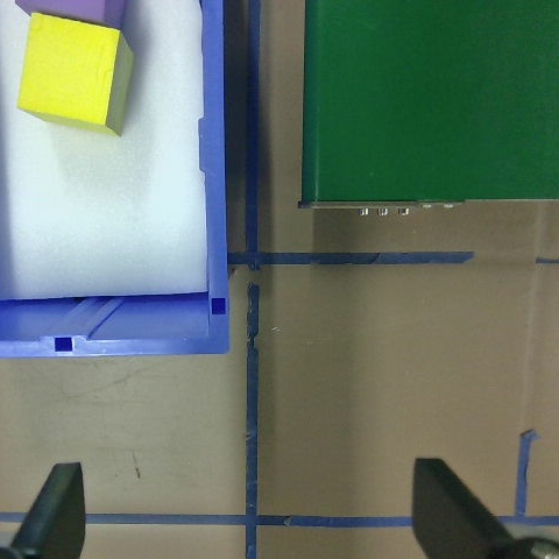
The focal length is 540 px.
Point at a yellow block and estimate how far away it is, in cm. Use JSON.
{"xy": [73, 72], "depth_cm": 35.2}
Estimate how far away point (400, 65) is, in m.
0.363
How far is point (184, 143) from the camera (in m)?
0.405
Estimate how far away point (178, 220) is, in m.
0.411
